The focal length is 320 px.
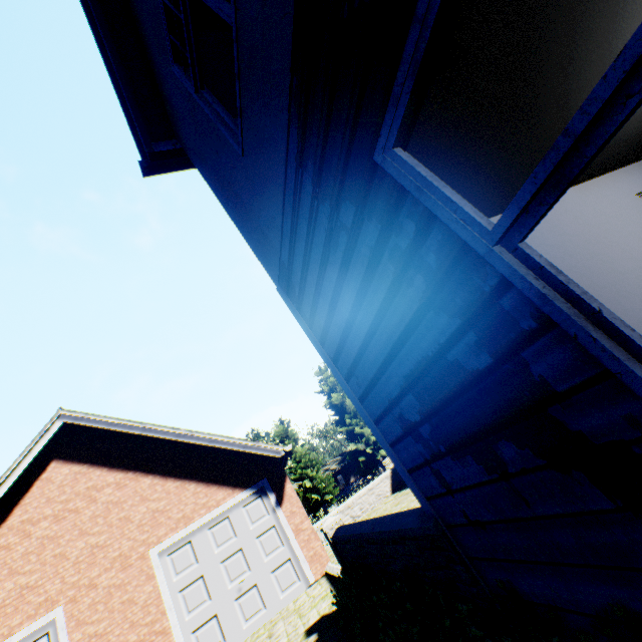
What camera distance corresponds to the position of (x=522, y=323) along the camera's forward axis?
1347 millimetres

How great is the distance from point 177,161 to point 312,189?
4095mm

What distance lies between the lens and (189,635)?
7.93 metres

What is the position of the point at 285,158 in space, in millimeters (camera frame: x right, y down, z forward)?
(-278, -1263, 2502)

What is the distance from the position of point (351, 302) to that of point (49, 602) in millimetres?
11220

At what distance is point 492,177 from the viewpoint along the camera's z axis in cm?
395

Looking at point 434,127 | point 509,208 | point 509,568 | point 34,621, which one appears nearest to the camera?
point 509,208

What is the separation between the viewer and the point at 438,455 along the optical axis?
7.33 feet

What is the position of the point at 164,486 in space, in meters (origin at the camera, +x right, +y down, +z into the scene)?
(-4.68, 4.92, 9.57)

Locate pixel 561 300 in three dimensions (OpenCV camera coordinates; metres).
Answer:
(0.90, -0.08, 1.21)

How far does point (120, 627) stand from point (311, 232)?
425 inches

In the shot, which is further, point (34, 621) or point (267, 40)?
point (34, 621)

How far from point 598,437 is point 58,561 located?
1202 cm

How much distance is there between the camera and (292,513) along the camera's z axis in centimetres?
966

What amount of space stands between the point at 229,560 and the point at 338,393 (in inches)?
1118

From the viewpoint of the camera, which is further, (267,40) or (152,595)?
(152,595)

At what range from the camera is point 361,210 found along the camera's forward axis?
1.95m

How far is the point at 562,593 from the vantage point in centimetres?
173

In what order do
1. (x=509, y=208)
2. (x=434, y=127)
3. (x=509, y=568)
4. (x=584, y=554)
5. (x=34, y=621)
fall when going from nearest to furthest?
(x=509, y=208)
(x=584, y=554)
(x=509, y=568)
(x=434, y=127)
(x=34, y=621)

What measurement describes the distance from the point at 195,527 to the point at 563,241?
1098cm

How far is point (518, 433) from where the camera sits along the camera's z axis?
1.58 meters

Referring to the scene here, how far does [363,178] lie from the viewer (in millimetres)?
1834

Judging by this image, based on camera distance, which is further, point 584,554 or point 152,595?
point 152,595
